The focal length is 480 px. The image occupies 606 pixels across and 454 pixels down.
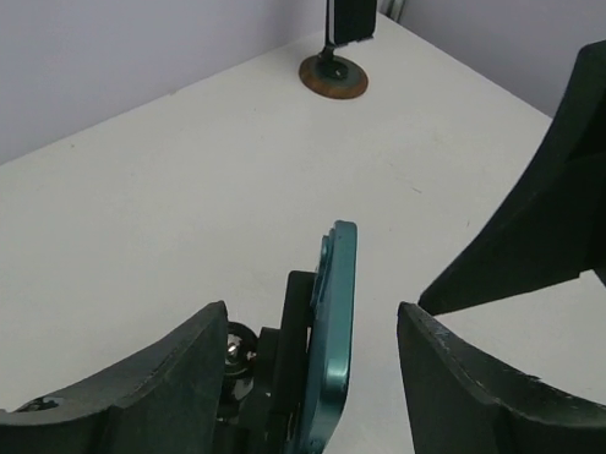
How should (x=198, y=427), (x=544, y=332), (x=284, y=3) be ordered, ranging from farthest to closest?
(x=284, y=3) > (x=544, y=332) > (x=198, y=427)

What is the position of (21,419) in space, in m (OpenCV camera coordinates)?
(-0.036, 0.024, 0.060)

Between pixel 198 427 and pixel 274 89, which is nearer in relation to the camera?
pixel 198 427

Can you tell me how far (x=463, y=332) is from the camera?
431mm

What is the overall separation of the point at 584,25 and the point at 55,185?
2.266 feet

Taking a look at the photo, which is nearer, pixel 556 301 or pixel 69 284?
pixel 69 284

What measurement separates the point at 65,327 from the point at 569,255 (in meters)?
0.354

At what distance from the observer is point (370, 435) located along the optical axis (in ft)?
1.175

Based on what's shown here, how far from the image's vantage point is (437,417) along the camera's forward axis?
0.320 ft

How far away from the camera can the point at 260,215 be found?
47.9 centimetres

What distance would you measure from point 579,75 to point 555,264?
0.081 metres

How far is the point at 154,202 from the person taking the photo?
469 millimetres

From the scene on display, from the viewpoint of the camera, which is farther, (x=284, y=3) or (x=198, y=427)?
(x=284, y=3)

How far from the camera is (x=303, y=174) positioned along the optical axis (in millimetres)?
527

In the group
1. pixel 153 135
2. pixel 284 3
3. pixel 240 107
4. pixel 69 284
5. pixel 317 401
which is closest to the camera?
pixel 317 401

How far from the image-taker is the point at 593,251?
8.00 inches

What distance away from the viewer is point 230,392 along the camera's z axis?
200 millimetres

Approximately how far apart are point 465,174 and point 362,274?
0.696 feet

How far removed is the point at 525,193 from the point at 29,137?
0.460 meters

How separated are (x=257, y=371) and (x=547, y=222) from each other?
0.432 feet

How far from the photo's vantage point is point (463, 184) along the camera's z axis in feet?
1.841

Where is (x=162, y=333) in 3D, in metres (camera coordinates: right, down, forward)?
(-0.113, 0.086, 0.385)

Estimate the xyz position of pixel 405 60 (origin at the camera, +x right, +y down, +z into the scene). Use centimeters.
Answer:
(15.1, -24.3, 71.4)
